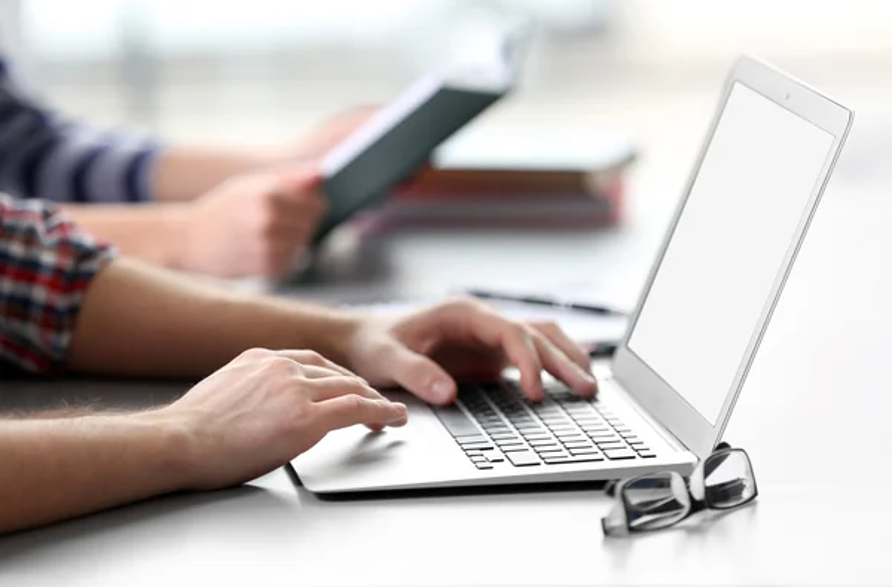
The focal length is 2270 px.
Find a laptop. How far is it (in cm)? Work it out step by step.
Position in the image: (659, 339)
Edge pixels: (315, 491), (851, 121)
Apparent size = √((851 - 315)² + (491 - 121)²) = 651 px
True size ≈ 37.8 cm
Distance = focal length × true size / apparent size = 2270 × 37.8 / 651 = 131.8 cm
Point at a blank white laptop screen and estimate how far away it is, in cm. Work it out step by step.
Position in the image: (727, 247)
Edge pixels: (677, 390), (781, 107)
Apparent size = √((781 - 677)² + (390 - 107)²) = 302 px
True size ≈ 17.7 cm
Distance = focal length × true size / apparent size = 2270 × 17.7 / 302 = 133.0 cm
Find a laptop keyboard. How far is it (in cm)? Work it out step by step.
Position in the image: (537, 428)
Edge pixels: (437, 416), (653, 452)
Apparent size = √((653 - 437)² + (452 - 416)²) = 219 px
True size ≈ 12.8 cm
Distance = focal length × true size / apparent size = 2270 × 12.8 / 219 = 132.7 cm
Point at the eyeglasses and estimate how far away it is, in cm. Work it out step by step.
Position in the image: (681, 494)
Edge pixels: (601, 520), (751, 471)
Apparent size = √((751 - 601)² + (520 - 471)²) = 158 px
True size ≈ 8.4 cm
Distance = focal length × true size / apparent size = 2270 × 8.4 / 158 = 120.7 cm
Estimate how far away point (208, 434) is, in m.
1.253
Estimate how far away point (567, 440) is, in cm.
130.8
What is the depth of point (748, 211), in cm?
131.5
